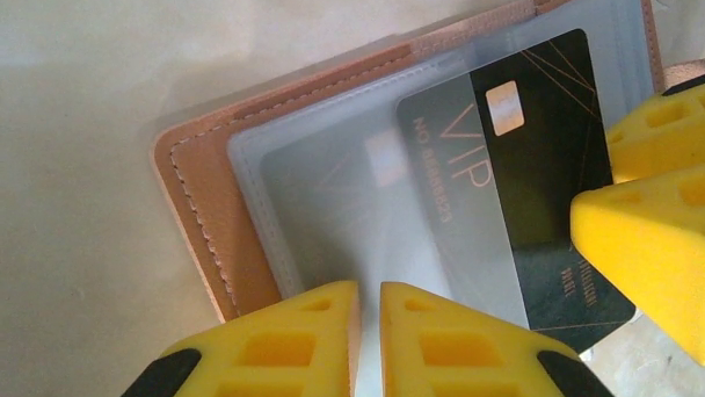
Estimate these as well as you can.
Q1. How far is the black card at pixel (522, 157) in front of your fingers, counting only the direction they point in inches?
A1. about 1.1 in

Q2. How far must the arm move sideways so the gripper is aligned with the black card at pixel (522, 157) in inches?
A2. right 1.5 in

Q3. In this wrist-cam shot, should you move up or down to point straight at the black card at pixel (522, 157)?
A3. up

